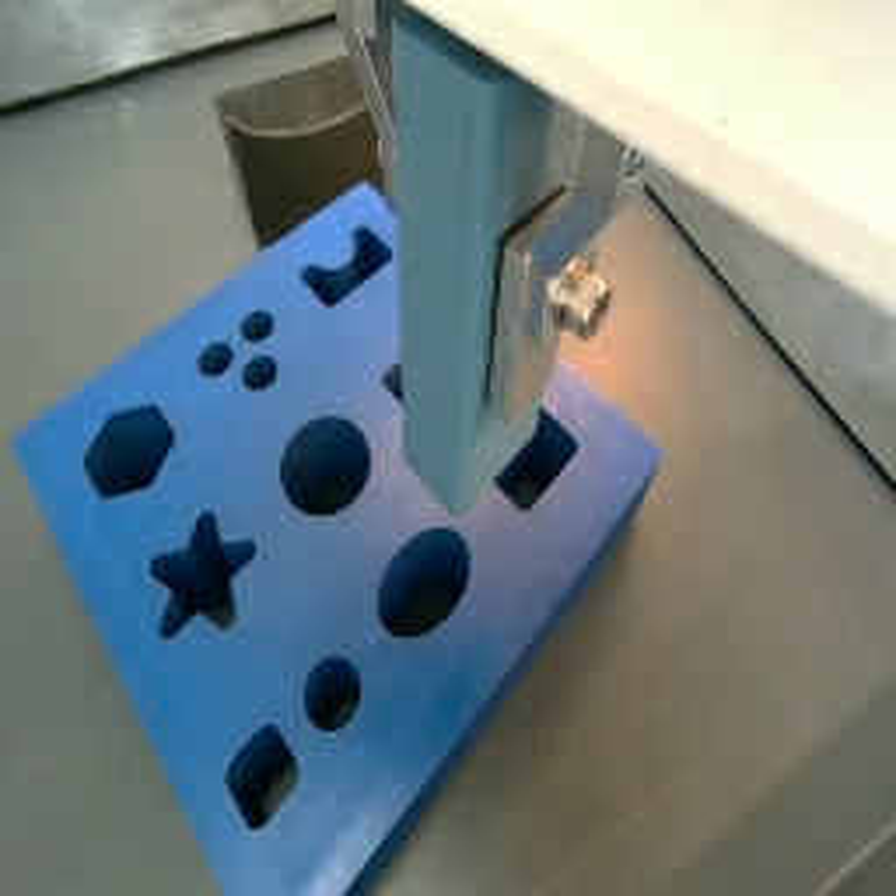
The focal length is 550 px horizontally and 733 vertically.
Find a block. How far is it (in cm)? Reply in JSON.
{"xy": [306, 642], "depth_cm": 22.5}
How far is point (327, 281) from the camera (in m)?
0.327
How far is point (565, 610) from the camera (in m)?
0.263
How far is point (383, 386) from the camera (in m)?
0.283
